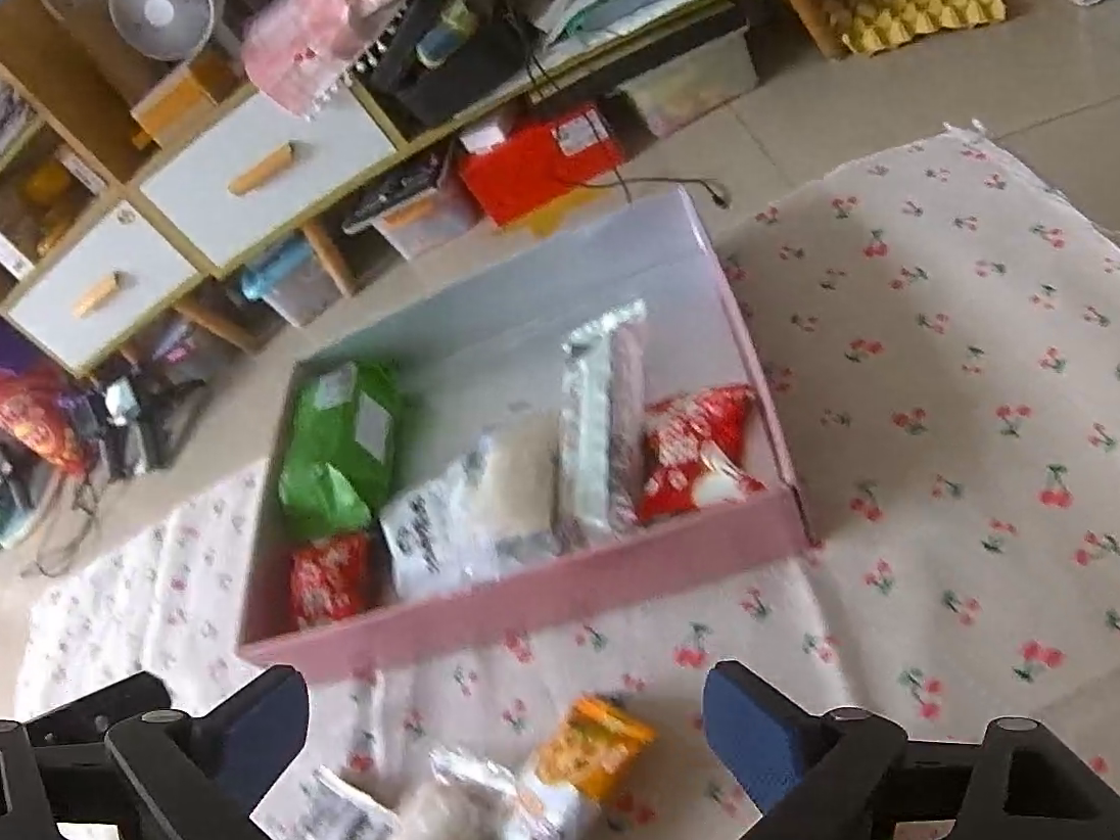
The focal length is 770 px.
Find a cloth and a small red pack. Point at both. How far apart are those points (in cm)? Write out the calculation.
Cloth: pixel (1064, 522), depth ≈ 21.7 cm
Small red pack: pixel (326, 573), depth ≈ 34.6 cm
Offset across the image ≈ 28.1 cm
Depth offset = 34.6 − 21.7 = 12.9 cm
Total distance = √(offset across the image² + depth offset²) = √(28.1² + 12.9²) = 30.9 cm
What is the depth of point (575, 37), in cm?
88.6
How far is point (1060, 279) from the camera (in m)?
0.254
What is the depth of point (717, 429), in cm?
29.8
